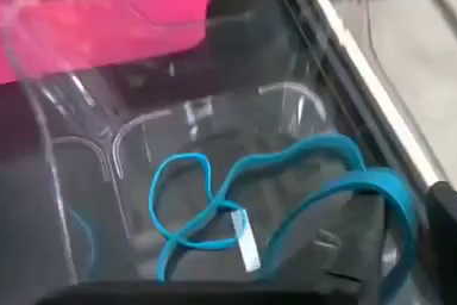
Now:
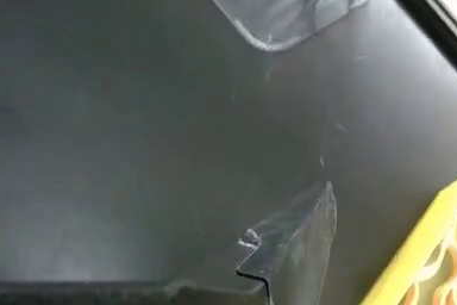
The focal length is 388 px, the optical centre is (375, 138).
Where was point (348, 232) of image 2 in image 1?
out of view
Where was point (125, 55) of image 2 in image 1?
out of view
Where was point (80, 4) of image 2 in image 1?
out of view
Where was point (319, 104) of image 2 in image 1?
out of view
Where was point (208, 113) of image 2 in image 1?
out of view
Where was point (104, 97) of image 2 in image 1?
out of view
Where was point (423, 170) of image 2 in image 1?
out of view
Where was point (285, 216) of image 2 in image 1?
on the gripper
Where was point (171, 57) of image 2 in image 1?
out of view
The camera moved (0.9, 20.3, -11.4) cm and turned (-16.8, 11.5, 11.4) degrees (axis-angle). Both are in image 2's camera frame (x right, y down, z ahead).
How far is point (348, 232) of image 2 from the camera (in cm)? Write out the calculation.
Match in image 1: out of view, so can't triangulate
Depth by eye ≈ 31.0 cm
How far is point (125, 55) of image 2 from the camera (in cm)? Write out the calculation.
Match in image 1: out of view, so can't triangulate
Depth by eye ≈ 28.3 cm
